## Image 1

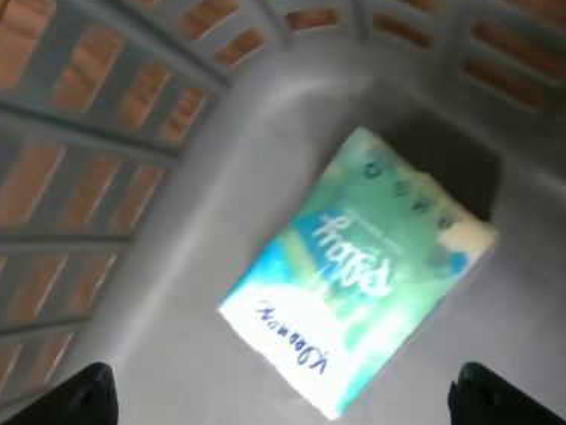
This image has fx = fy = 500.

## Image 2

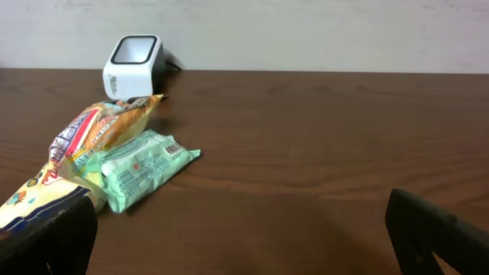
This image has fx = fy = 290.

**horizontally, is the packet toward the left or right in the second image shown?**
left

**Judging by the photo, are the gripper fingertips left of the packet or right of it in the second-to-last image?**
left

